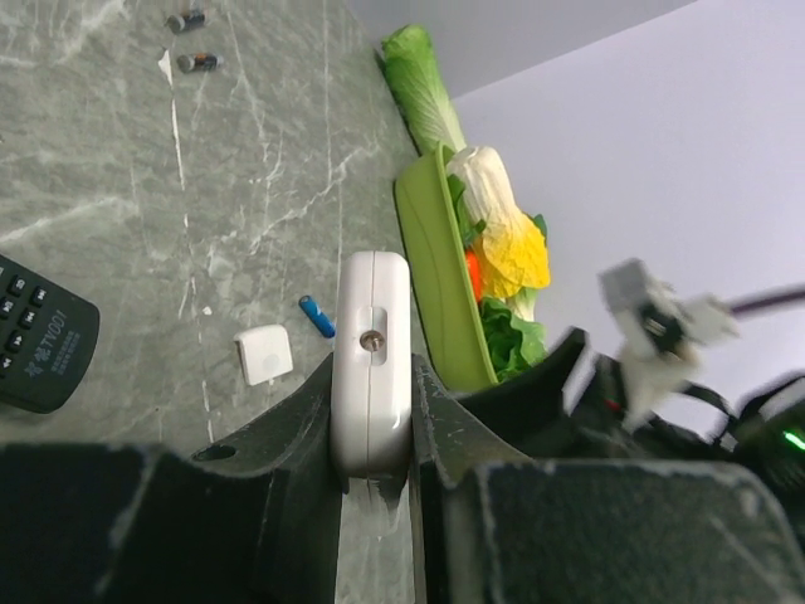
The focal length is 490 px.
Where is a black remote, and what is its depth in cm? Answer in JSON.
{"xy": [48, 326], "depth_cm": 18.4}
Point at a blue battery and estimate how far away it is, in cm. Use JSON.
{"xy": [308, 305], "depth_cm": 39.6}
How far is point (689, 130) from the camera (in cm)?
76.9
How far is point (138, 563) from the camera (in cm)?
3.1
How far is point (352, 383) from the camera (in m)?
0.099
